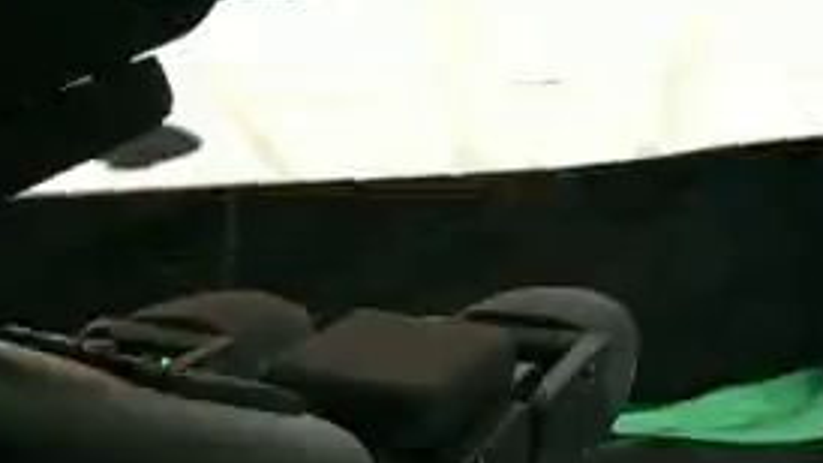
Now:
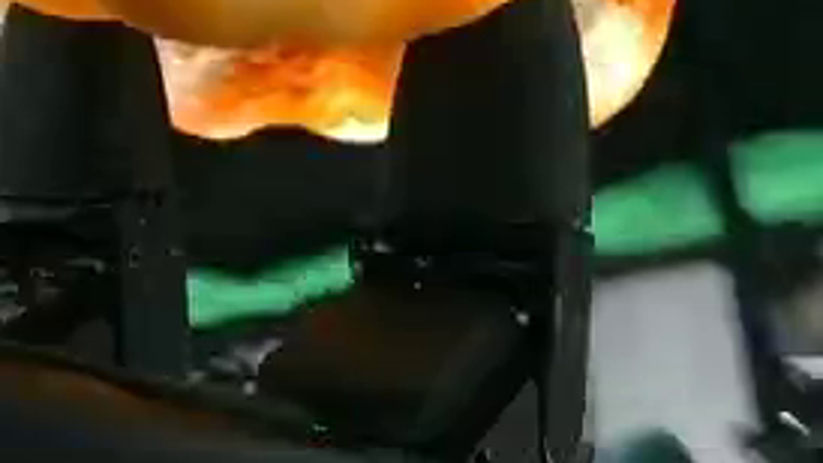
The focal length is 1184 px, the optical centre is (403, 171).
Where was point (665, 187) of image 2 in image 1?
[782, 390]
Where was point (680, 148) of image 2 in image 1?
[803, 355]
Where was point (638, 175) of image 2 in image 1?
[761, 381]
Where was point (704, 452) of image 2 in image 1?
out of view
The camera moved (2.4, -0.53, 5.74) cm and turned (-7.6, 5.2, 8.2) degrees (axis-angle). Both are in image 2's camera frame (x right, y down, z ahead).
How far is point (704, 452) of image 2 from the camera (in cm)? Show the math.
Match in image 1: out of view, so can't triangulate
Estimated depth ≈ 124.5 cm
